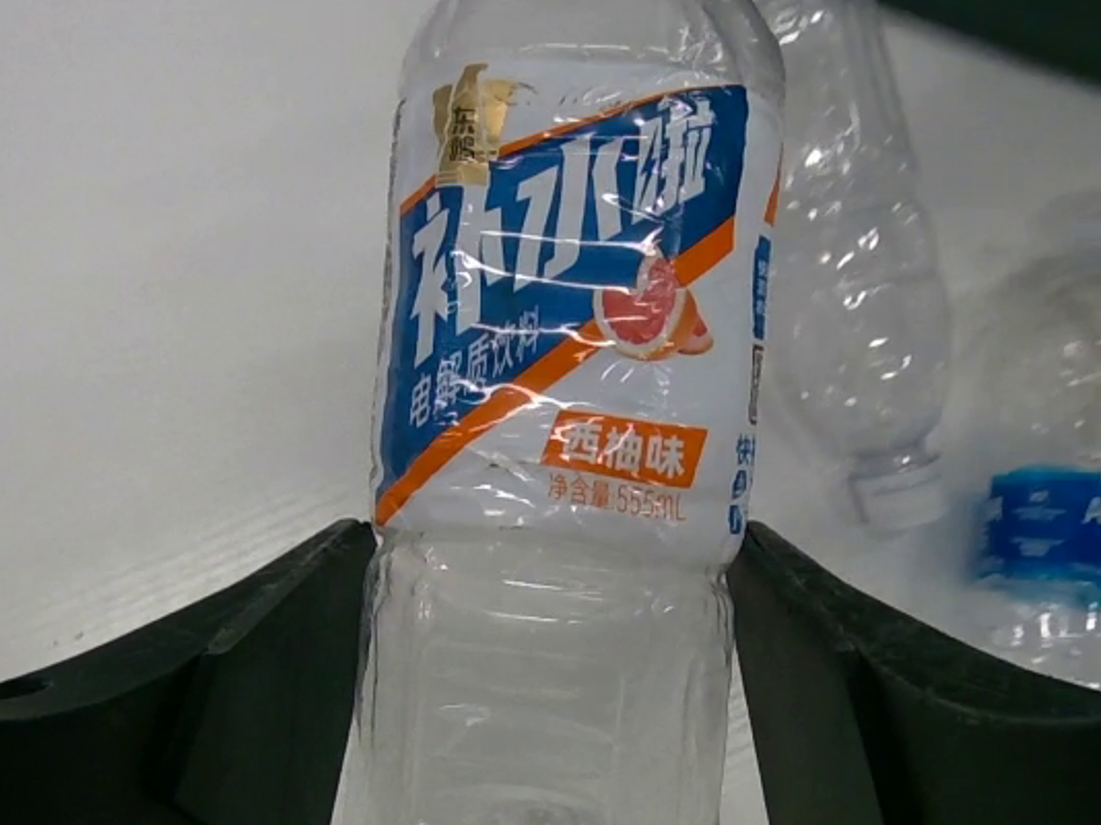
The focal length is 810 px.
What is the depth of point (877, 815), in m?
0.07
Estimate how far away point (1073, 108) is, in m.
0.37
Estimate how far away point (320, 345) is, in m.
0.29
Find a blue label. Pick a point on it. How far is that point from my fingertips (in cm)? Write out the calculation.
Where the fingertips would meet: at (553, 539), depth ≈ 14.9 cm
Blue label: at (1081, 526), depth ≈ 26.9 cm
Ahead = object depth - fingertip depth = 26.9 - 14.9 = 12.0 cm
Right of the fingertips ≈ 17.3 cm
Down from the fingertips ≈ 0.9 cm
Total distance = sqrt(ahead^2 + right^2 + down^2) = sqrt(12.0^2 + 17.3^2 + 0.9^2) = 21.1 cm
